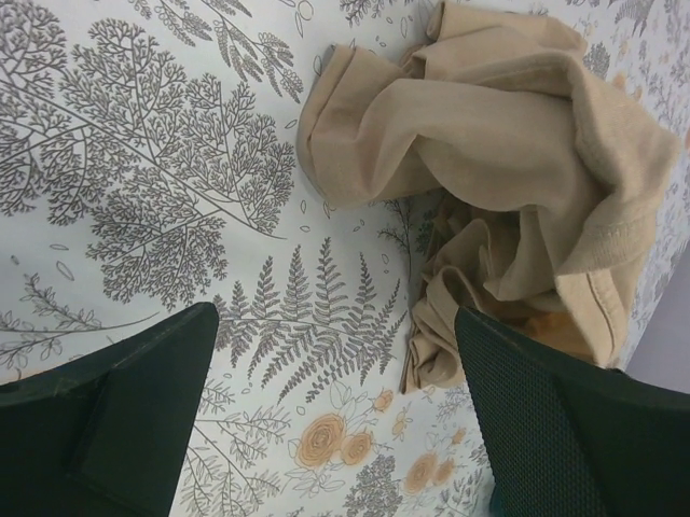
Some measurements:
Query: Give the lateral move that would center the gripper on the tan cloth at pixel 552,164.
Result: 7.6 centimetres to the right to line up with the tan cloth at pixel 552,164.
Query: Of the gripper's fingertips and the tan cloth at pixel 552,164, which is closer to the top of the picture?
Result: The tan cloth at pixel 552,164 is nearer the top of the picture than the gripper's fingertips.
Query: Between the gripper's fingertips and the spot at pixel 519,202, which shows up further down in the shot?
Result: The gripper's fingertips are further down in the shot.
